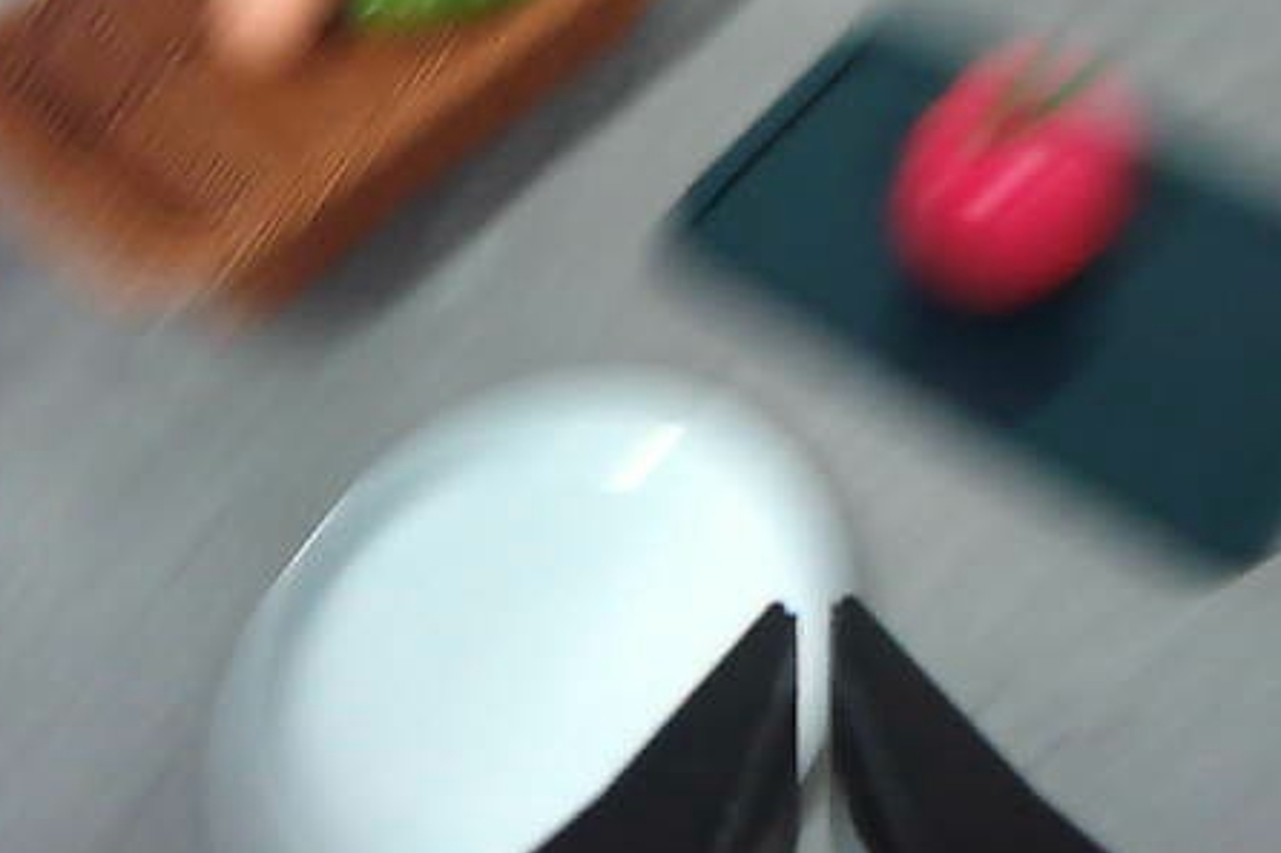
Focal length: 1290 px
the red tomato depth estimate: 44.8 cm
